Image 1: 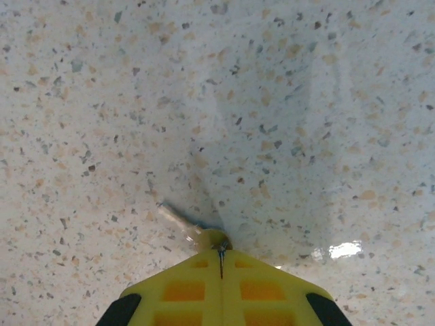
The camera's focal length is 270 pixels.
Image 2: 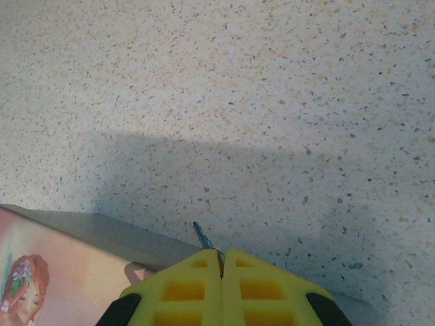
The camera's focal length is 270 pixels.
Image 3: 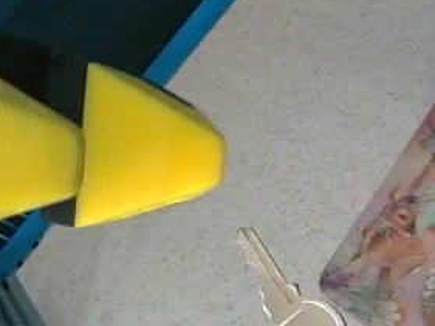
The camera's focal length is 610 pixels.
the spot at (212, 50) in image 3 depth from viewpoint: 755 mm.
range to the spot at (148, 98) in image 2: 246 mm.
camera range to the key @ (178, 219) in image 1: 95 mm.
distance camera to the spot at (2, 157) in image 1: 97 mm.
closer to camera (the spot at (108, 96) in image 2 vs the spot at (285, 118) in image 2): The spot at (285, 118) in image 2.
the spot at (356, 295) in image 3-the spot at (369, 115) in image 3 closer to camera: The spot at (356, 295) in image 3.
